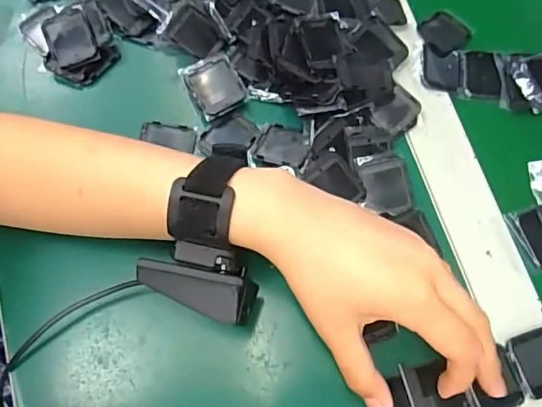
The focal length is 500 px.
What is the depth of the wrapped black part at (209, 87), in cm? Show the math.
Edge pixels: (198, 60), (225, 115)
True size: about 4.4 cm
Apparent size = sqrt((225 - 198)^2 + (115 - 60)^2) = 61 px
Depth = focal length * true size / apparent size = 500 * 4.4 / 61 = 36.1 cm
